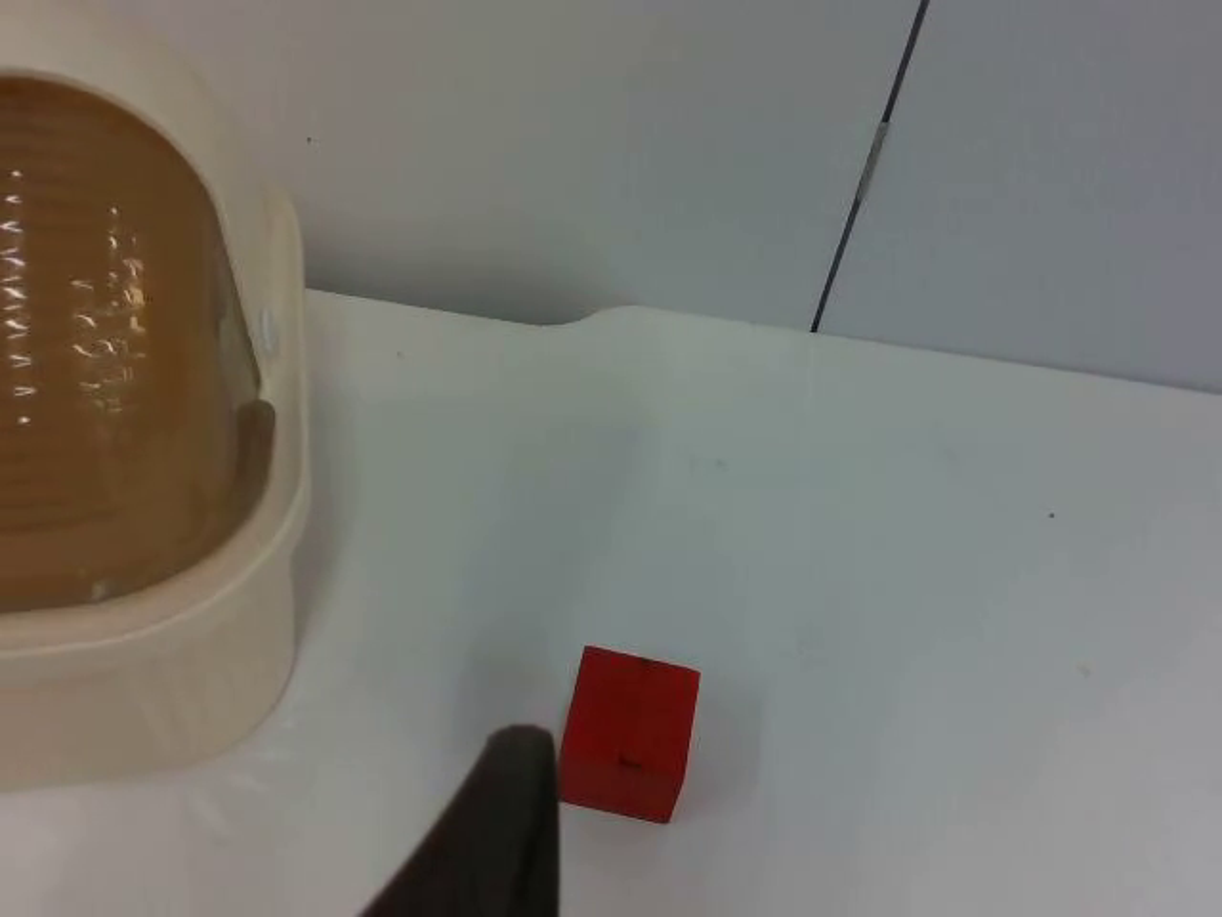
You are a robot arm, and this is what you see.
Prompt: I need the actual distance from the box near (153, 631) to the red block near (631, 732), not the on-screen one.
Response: 7.3 in.

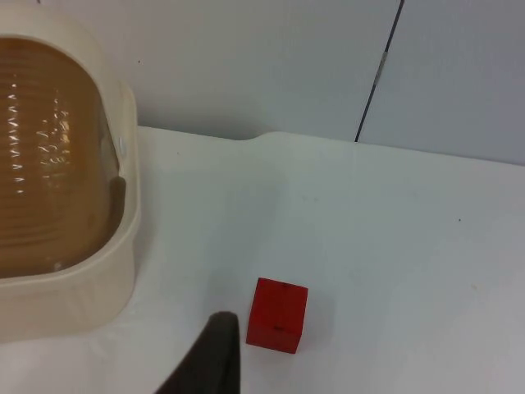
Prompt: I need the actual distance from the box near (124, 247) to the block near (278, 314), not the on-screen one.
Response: 6.1 in.

